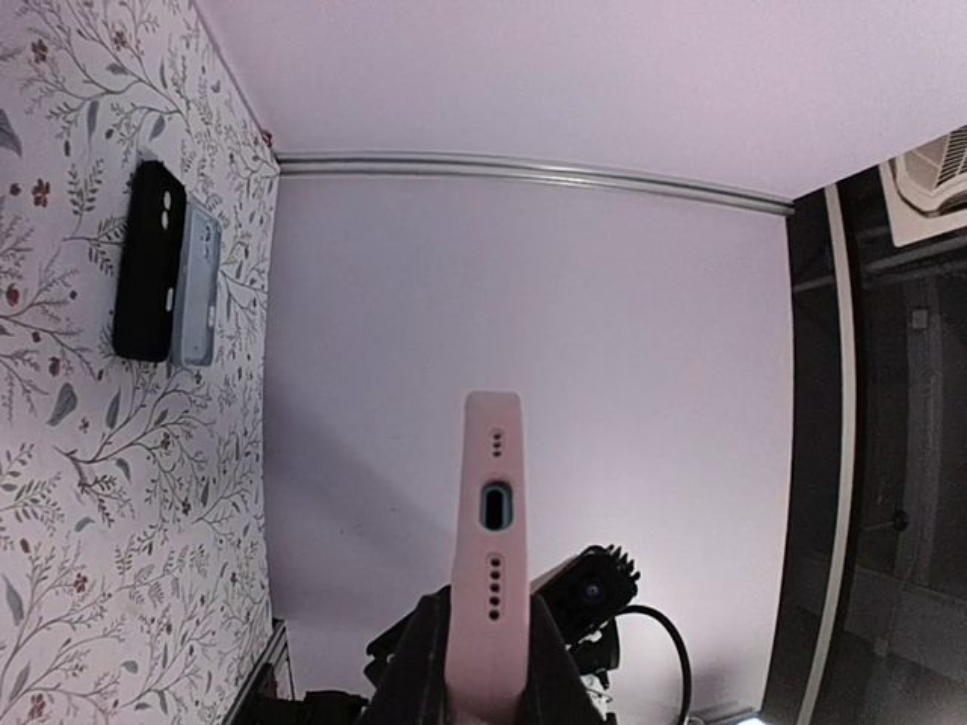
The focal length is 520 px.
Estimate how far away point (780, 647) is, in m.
2.21
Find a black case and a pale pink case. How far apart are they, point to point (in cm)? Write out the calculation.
Black case: at (153, 245), depth ≈ 34.2 cm
Pale pink case: at (485, 668), depth ≈ 6.5 cm
Gap across the image ≈ 28.7 cm
Depth gap = 34.2 - 6.5 = 27.7 cm
Straight-line distance = √(gap across the image² + depth gap²) = √(28.7² + 27.7²) = 39.9 cm
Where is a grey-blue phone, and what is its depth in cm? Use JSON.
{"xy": [192, 333], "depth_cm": 43.2}
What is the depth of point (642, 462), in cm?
80.5
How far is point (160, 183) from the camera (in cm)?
33.8
